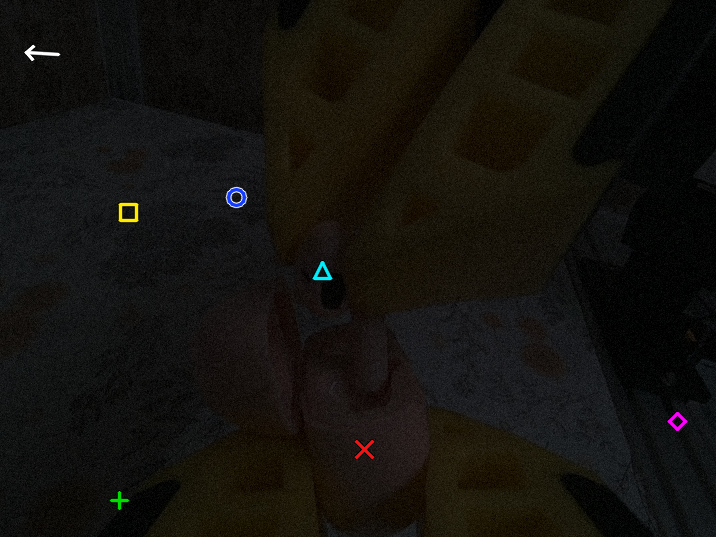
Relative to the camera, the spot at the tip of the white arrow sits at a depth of 22.7 inches.
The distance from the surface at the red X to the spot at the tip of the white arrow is 29.6 inches.
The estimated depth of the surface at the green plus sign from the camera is 8.5 inches.
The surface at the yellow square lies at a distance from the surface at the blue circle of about 4.5 inches.
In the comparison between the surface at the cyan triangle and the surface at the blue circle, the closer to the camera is the surface at the cyan triangle.
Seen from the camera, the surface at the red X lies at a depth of 2.5 inches.
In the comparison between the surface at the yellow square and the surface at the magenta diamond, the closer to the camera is the surface at the magenta diamond.
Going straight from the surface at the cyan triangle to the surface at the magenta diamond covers 15.3 inches.
